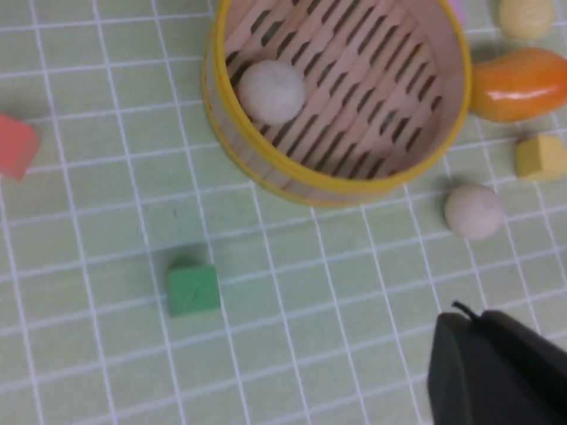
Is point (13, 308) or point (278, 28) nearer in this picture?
point (13, 308)

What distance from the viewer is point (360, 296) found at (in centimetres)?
46.8

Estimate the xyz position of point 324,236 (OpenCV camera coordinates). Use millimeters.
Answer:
(36, 21, 470)

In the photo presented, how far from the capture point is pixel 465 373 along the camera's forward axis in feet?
0.302

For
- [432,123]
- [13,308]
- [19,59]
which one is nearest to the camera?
[13,308]

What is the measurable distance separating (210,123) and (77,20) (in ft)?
0.460

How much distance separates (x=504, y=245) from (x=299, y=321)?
8.77 inches

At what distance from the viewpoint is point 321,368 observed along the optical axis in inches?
17.42

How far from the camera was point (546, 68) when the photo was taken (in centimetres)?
51.7

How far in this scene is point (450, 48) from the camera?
19.01 inches

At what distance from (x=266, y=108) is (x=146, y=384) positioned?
0.230m

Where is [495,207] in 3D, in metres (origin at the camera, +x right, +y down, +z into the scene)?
(0.192, -0.004, 0.493)

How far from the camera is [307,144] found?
0.455 meters

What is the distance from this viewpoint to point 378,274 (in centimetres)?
47.8

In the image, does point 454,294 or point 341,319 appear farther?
point 454,294

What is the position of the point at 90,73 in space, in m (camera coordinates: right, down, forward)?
(-0.160, -0.116, 0.442)

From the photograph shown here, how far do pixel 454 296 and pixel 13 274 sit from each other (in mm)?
374

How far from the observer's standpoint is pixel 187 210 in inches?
17.31

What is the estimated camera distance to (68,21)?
446mm

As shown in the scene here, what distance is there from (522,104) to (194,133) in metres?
0.310

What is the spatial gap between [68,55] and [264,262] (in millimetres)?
237

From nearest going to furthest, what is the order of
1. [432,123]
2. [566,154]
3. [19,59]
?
[19,59]
[432,123]
[566,154]

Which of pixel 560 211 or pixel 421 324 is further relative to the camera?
pixel 560 211
